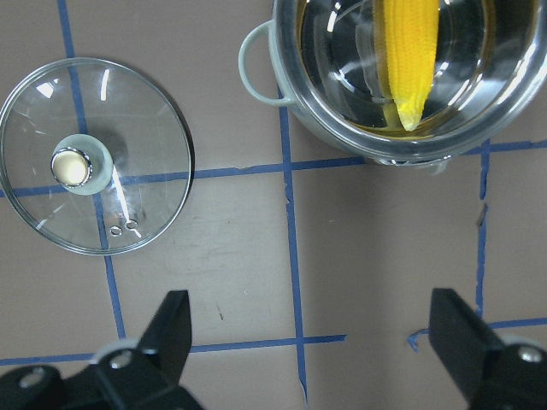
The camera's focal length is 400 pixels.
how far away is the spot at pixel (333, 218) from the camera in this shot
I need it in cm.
49.7 cm
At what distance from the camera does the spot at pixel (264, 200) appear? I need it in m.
0.492 m
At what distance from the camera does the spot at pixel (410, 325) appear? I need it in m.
0.529 m
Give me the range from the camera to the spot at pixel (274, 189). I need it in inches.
19.2 in
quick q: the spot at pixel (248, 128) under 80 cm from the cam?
yes
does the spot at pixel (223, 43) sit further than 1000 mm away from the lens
no
